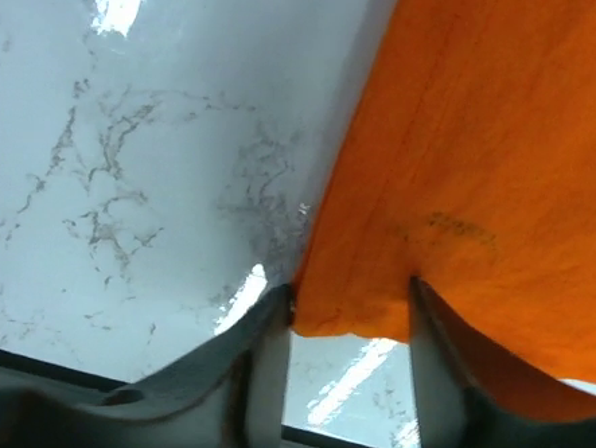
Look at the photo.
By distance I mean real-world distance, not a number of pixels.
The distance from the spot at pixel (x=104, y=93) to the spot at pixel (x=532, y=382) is ten centimetres.
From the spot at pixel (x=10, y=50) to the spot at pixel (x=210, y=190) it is five centimetres.
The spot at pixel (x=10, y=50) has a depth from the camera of eleven centimetres.
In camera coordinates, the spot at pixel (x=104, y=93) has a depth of twelve centimetres.
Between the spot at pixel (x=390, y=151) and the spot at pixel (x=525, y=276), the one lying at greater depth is the spot at pixel (x=525, y=276).
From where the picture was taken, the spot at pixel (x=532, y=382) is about eight centimetres away.
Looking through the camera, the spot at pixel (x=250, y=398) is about nine centimetres away.
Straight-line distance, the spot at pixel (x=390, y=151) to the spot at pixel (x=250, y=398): six centimetres.
